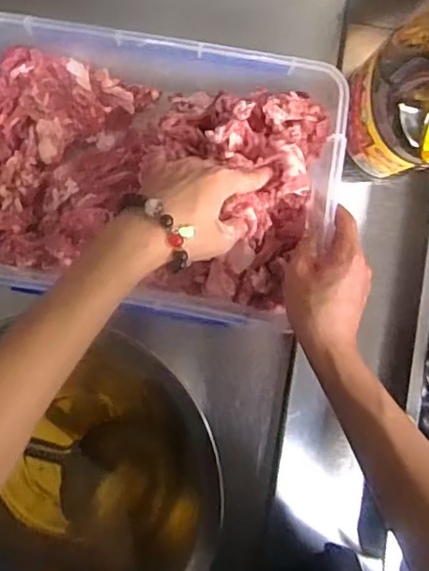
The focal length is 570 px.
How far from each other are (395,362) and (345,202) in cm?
18.0

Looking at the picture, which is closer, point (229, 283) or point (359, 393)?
point (359, 393)

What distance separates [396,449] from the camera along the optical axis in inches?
17.66

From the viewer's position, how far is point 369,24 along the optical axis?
61.5 centimetres

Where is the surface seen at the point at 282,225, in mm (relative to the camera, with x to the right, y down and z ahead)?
(65, -60, 554)

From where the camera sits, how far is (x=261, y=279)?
1.829 ft

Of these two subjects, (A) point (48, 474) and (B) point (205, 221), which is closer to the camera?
(B) point (205, 221)

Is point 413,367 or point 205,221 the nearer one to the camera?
point 205,221

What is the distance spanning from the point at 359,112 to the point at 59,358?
13.87 inches

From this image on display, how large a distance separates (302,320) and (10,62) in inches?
15.17

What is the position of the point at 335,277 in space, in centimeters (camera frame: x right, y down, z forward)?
(10.0, -1.0, 48.9)

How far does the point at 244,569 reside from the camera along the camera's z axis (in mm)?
599

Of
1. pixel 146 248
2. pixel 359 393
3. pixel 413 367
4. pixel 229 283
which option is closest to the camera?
pixel 146 248

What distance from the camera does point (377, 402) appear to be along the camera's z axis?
1.512 feet

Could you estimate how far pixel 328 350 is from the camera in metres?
0.48

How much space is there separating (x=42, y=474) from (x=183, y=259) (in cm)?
31.9

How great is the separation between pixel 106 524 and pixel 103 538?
0.040 feet

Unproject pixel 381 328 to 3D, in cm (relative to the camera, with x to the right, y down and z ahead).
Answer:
(18.1, 4.2, 65.5)

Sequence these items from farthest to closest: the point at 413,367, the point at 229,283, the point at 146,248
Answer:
the point at 413,367
the point at 229,283
the point at 146,248

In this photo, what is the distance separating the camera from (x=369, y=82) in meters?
0.51

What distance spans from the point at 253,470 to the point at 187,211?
329 mm

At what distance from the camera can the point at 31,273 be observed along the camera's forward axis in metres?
0.58

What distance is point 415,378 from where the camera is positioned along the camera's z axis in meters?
0.64
